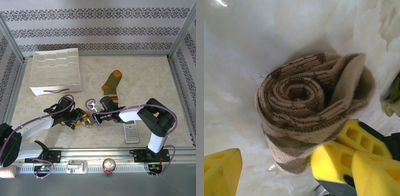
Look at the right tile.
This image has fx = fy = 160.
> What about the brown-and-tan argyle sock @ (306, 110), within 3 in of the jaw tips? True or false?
True.
